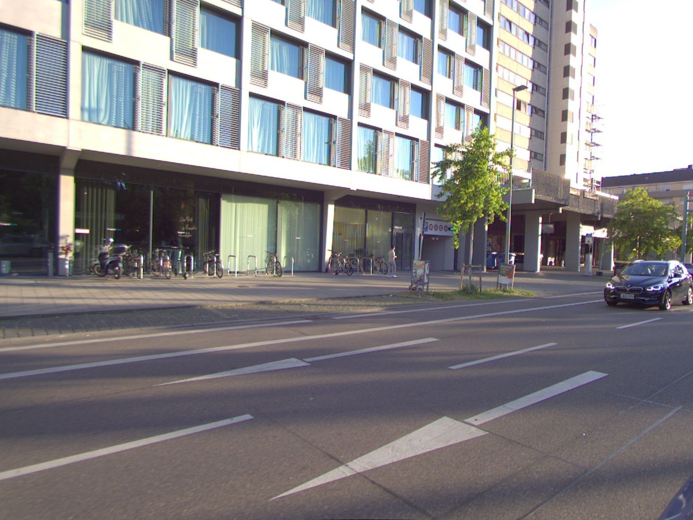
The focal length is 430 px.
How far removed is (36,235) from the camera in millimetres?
15668

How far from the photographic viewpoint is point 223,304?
11724mm

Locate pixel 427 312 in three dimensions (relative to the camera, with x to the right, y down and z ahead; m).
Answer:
(2.23, 1.39, 11.77)

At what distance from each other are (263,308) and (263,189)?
10.5 m

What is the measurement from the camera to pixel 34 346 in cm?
710

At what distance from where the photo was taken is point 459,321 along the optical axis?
32.9 ft

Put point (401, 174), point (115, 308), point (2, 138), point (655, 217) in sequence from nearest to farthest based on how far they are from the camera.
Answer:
point (115, 308)
point (2, 138)
point (401, 174)
point (655, 217)

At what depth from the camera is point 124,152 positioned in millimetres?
15159

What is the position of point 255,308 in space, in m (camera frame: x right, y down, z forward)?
(-2.37, 1.24, 11.47)

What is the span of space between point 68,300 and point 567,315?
42.2ft

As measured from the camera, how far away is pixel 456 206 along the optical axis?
1615 cm

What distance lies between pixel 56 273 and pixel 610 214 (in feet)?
133

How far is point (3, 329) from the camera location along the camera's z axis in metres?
8.11

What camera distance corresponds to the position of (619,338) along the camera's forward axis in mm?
8118

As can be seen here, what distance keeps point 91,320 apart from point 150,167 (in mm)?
10212

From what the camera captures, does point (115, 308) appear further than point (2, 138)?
No

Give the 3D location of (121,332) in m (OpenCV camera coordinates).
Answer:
(-4.24, 1.32, 8.33)

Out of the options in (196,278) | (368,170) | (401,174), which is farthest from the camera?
(401,174)

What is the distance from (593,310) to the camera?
1223 centimetres

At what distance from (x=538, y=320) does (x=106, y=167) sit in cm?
1606

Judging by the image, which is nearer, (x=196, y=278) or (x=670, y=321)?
(x=670, y=321)

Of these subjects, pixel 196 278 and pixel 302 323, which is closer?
pixel 302 323

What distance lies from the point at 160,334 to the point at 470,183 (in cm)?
1177
